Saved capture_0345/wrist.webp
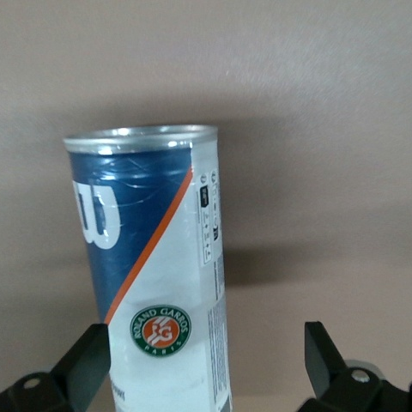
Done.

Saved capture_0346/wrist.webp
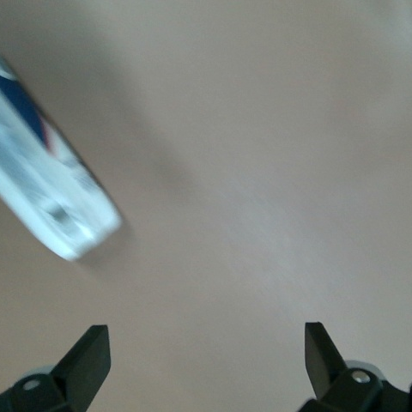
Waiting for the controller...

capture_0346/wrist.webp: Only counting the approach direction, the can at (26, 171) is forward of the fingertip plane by 0.13 metres.
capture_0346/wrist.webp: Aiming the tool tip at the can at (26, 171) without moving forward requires 0.16 metres left and 0.08 metres up.
